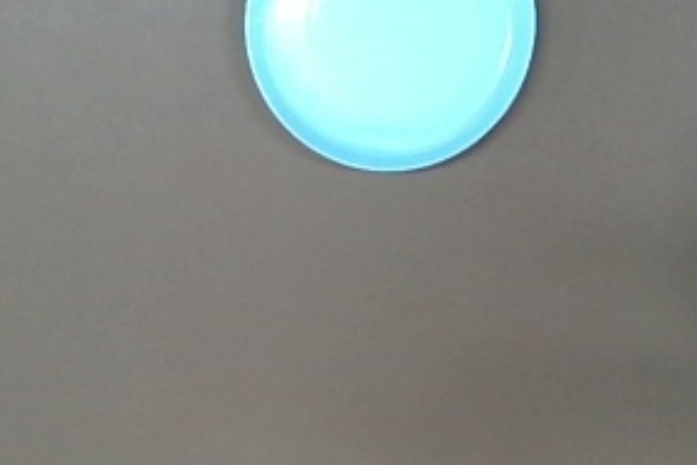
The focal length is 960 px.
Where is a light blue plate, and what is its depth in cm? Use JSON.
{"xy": [394, 23], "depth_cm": 62.4}
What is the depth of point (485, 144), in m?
0.639
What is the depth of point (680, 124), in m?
0.628
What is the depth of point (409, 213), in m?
0.651
